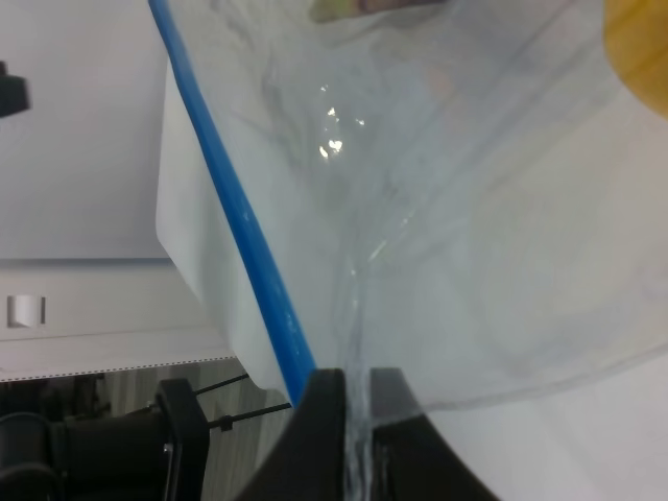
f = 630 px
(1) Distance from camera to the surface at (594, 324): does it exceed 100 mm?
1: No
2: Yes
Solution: 2
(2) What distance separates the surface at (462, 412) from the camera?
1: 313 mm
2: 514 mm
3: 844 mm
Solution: 1
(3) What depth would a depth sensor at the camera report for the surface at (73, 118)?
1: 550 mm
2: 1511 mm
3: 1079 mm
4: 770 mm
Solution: 4
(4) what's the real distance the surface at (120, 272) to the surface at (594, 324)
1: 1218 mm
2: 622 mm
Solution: 1
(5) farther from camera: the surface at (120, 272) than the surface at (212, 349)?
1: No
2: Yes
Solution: 1
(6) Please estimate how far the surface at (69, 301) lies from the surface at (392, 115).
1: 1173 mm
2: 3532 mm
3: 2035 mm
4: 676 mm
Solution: 1
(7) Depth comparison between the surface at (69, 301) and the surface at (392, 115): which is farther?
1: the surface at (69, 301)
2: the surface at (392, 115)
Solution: 1
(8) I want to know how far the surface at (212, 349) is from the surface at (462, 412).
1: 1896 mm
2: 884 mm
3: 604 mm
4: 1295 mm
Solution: 4
